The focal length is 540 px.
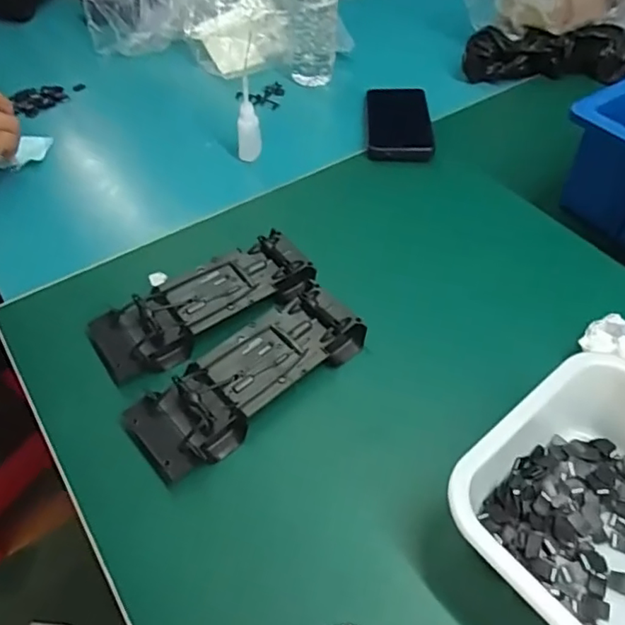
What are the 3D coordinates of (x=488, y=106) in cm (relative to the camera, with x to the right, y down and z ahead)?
(23.0, -27.0, 71.3)

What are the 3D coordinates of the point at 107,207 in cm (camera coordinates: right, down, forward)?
(-30.4, -15.6, 80.7)

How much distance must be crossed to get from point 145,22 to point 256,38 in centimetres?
19.1

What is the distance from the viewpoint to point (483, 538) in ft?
1.020

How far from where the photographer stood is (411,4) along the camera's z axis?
3.229 feet

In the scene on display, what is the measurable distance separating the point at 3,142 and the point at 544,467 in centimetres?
62.6

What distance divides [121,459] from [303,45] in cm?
60.3

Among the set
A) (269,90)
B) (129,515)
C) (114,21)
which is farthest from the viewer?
(114,21)

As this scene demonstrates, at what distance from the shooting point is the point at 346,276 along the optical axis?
0.640m

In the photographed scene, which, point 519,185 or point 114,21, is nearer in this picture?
point 519,185

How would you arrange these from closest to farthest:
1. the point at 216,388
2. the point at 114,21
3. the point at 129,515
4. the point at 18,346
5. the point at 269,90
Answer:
the point at 129,515 → the point at 216,388 → the point at 18,346 → the point at 269,90 → the point at 114,21

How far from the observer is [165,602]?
1.128 feet

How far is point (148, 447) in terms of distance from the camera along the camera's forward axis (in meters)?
0.400

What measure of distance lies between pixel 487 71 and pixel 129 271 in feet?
1.921

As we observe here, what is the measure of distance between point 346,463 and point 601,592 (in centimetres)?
18.2

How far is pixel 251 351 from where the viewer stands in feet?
1.450

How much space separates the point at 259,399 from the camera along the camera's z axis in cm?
41.3

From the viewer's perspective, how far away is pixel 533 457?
0.398m

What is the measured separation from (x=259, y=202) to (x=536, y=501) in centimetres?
39.8

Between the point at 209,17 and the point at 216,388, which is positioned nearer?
the point at 216,388

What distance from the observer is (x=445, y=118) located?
692 mm

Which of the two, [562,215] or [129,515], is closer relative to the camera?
[129,515]

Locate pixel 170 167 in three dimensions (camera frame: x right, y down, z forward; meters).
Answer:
(-0.219, -0.225, 0.841)
